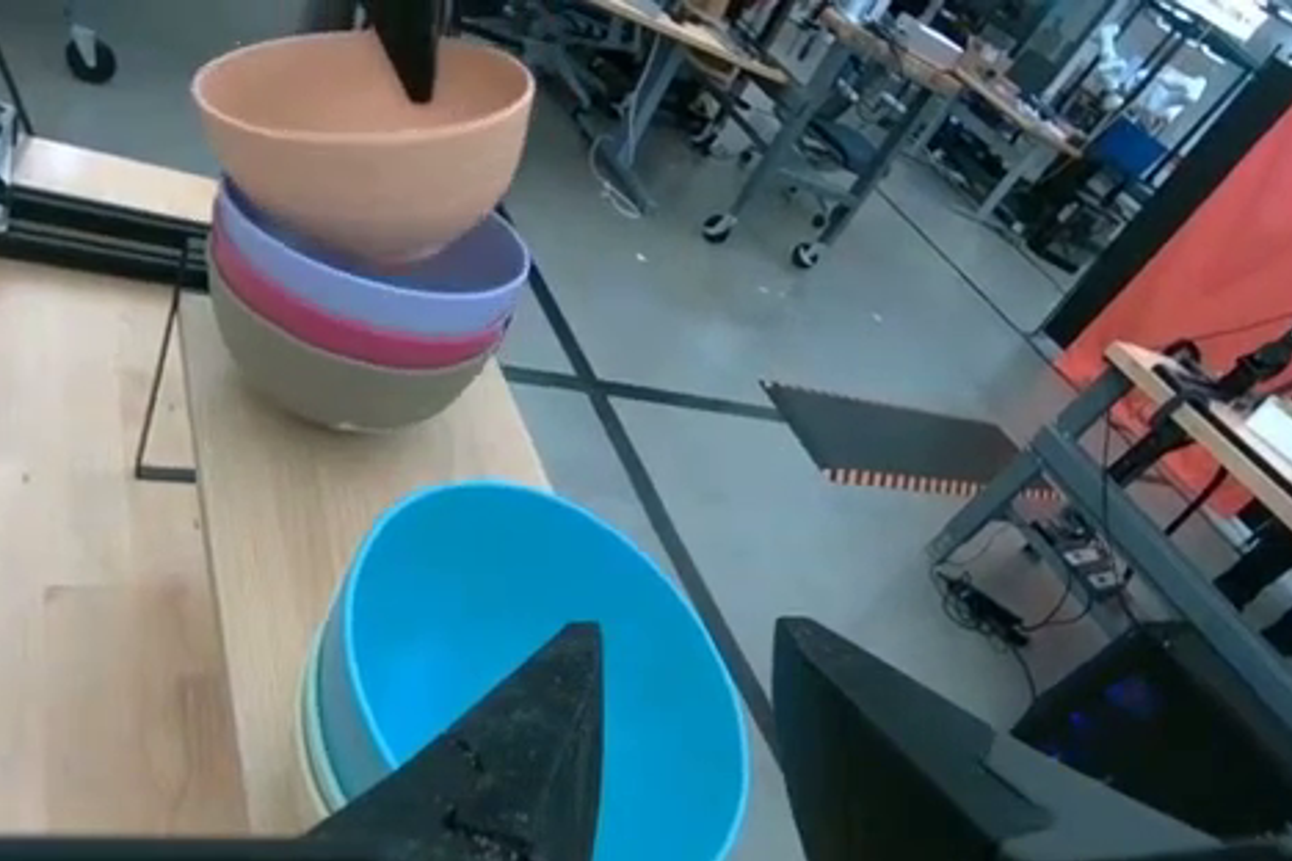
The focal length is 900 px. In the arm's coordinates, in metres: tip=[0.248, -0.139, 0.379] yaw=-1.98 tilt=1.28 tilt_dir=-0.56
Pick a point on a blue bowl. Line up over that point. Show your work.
Blue bowl: at (492, 564)
Spot straight below the gripper: below the image
Offset right in the image: about 0.021 m
Offset up in the image: about 0.169 m
Image right, in the arm's axes = (cos(yaw), sin(yaw)) = (cos(-1.98), sin(-1.98)) = (-0.398, -0.917)
Image up, in the arm's axes = (-sin(yaw), cos(yaw)) = (0.917, -0.398)
Move = offset right * image right + offset up * image up = 0.021 * (-0.398, -0.917) + 0.169 * (0.917, -0.398) = (0.147, -0.087) m
Target = tip + move = (0.248, -0.139) + (0.147, -0.087) = (0.395, -0.226) m
Distance to move = sqrt(0.147^2 + (-0.087)^2) = 0.171 m
Lined up to begin with (within 0.02 m)? 0.171 >= 0.02, so no
